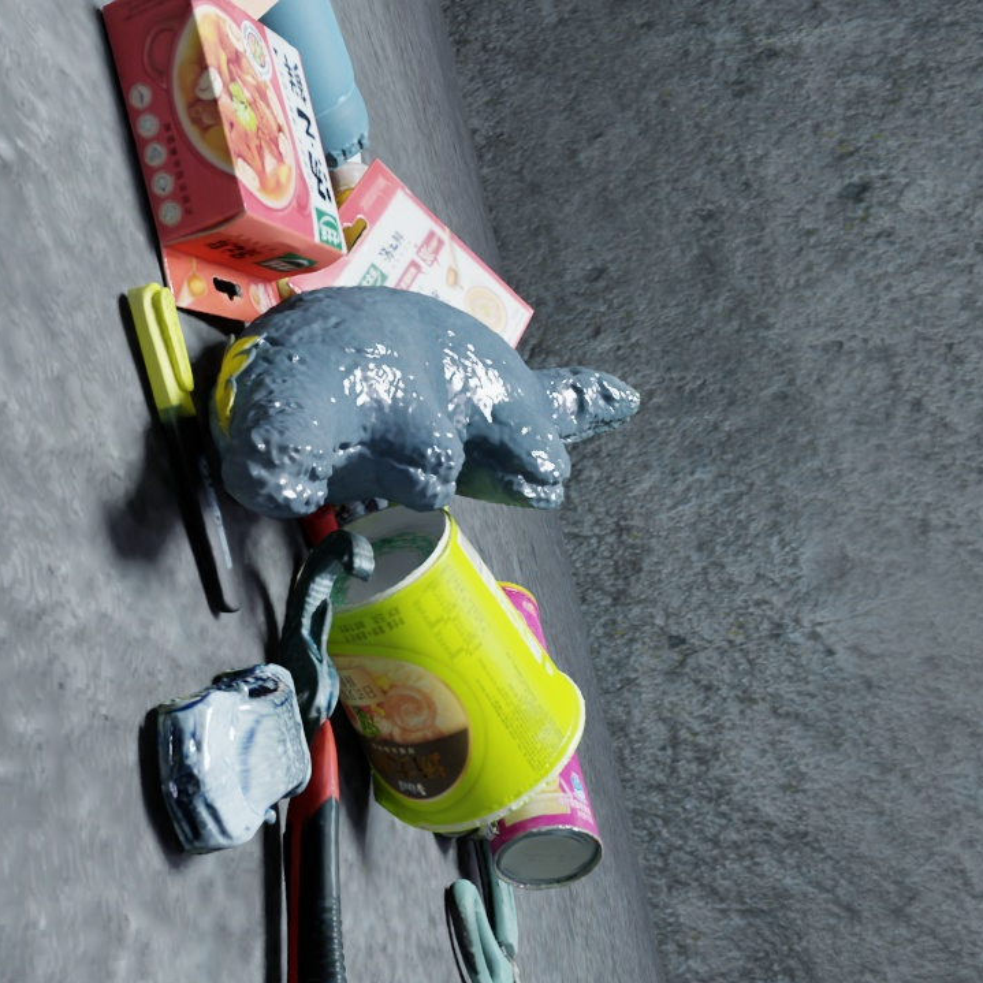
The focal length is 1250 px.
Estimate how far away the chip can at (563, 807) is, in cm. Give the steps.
Edge pixels: (499, 582), (579, 879)
Actual size parallel to the image plane ≈ 20.8 cm
Size in the image = √((579 − 499)² + (879 − 582)²) = 308 px
Depth = focal length × actual size / size in the image = 1250 × 20.8 / 308 = 84.4 cm
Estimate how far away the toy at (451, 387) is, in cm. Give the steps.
Edge pixels: (212, 409), (639, 395)
Actual size parallel to the image plane ≈ 18.9 cm
Size in the image = √((639 − 212)² + (409 − 395)²) = 427 px
Depth = focal length × actual size / size in the image = 1250 × 18.9 / 427 = 55.3 cm
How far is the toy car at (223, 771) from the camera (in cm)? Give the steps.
Edge pixels: (213, 678), (251, 839)
Actual size parallel to the image plane ≈ 5.5 cm
Size in the image = √((251 − 213)² + (839 − 678)²) = 165 px
Depth = focal length × actual size / size in the image = 1250 × 5.5 / 165 = 41.7 cm
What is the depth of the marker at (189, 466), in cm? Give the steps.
Edge pixels: (146, 284), (228, 612)
Actual size parallel to the image plane ≈ 12.3 cm
Size in the image = √((228 − 146)² + (612 − 284)²) = 338 px
Depth = focal length × actual size / size in the image = 1250 × 12.3 / 338 = 45.5 cm
